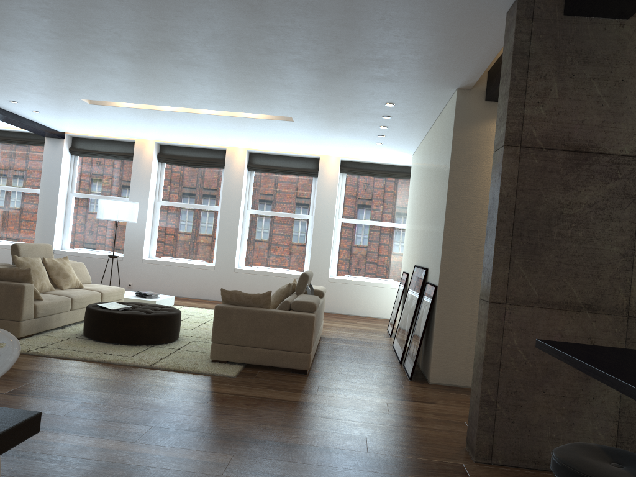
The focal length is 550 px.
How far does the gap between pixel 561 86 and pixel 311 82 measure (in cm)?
295

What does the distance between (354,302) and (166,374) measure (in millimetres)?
6047

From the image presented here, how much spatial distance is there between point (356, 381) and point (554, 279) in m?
2.44

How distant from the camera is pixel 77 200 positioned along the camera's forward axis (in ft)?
37.0

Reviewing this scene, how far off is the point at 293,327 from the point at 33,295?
109 inches

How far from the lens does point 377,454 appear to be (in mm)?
3471

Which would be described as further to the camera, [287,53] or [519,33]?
[287,53]

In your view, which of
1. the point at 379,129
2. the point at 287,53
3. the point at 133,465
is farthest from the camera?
the point at 379,129

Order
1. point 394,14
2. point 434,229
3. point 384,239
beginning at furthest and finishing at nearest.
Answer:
point 384,239, point 434,229, point 394,14

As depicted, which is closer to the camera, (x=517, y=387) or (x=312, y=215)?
(x=517, y=387)

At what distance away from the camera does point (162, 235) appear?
11172 mm

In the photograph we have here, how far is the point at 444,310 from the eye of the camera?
5.55m

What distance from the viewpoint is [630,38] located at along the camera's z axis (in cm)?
349

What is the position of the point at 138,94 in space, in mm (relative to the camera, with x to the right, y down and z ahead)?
(-2316, -1866, 7119)

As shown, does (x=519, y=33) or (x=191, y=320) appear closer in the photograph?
(x=519, y=33)

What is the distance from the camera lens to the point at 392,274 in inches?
429

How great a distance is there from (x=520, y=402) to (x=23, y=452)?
293cm

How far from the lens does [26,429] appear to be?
149 centimetres

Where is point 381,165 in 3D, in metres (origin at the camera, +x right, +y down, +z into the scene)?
(1.26, -1.44, 10.89)

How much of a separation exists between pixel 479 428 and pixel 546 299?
3.05 ft

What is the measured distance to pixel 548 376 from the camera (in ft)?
11.4

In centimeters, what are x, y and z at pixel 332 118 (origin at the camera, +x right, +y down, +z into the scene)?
(20, -162, 741)

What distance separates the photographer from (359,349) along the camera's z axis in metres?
7.08
